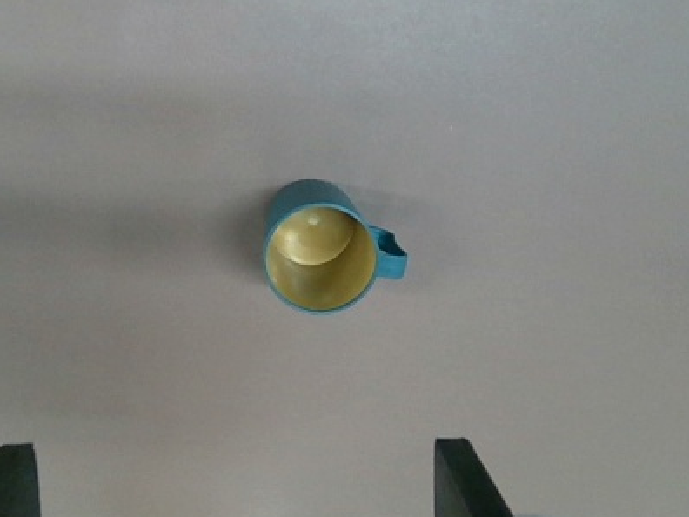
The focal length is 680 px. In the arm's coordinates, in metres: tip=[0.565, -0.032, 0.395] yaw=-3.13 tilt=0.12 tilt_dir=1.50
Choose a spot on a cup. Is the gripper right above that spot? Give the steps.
Cup: at (324, 256)
Where the gripper would land: (266, 169)
Gap right in the picture ~ 0.047 m
Gap up in the picture ~ -0.074 m
Picture right, in the arm's axes = (cos(yaw), sin(yaw)) = (cos(-3.13), sin(-3.13)) = (-1.000, -0.012)
Picture up, in the arm's axes = (-sin(yaw), cos(yaw)) = (0.012, -1.000)
Move = gap right * picture right + gap up * picture up = 0.047 * (-1.000, -0.012) + (-0.074) * (0.012, -1.000) = (-0.048, 0.073) m
Target = tip + move = (0.565, -0.032) + (-0.048, 0.073) = (0.517, 0.041) m
Distance to move = sqrt((-0.048)**2 + 0.073**2) = 0.087 m
Lined up (within 0.02 m)? 0.087 >= 0.02, so no
